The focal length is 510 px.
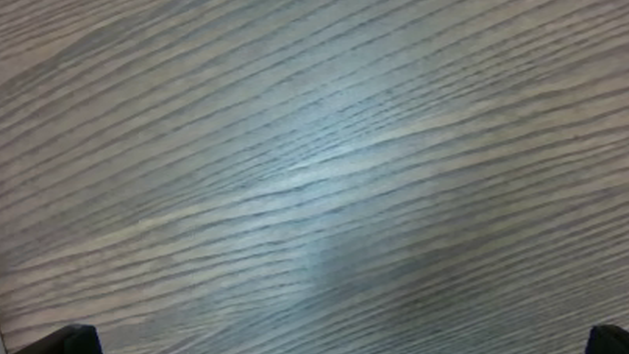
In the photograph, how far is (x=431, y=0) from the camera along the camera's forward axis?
287mm

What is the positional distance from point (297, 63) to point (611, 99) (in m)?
0.18

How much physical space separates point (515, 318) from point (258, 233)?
152mm

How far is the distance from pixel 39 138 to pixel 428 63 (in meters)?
0.24

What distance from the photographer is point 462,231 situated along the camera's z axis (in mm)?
281

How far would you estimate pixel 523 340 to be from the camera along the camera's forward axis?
275mm

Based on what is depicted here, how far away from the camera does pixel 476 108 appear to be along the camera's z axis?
0.927ft

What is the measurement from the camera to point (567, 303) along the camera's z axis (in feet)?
0.90

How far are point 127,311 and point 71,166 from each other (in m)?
0.09

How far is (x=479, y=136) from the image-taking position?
28.2 cm

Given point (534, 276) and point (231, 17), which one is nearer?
point (534, 276)

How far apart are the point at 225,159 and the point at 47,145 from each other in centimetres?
11.0

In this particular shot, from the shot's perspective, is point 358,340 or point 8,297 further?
point 8,297

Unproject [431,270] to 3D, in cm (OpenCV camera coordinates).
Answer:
(6.6, 5.2, 28.2)

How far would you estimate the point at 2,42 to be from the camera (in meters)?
0.32

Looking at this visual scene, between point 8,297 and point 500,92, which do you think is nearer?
point 500,92

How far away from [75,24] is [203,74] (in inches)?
3.41

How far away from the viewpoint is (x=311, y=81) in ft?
0.96

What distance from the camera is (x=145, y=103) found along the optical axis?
0.997ft

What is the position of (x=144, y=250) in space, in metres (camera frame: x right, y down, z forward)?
(-0.099, 0.043, 0.301)

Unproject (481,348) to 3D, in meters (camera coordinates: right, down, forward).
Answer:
(0.093, 0.095, 0.278)
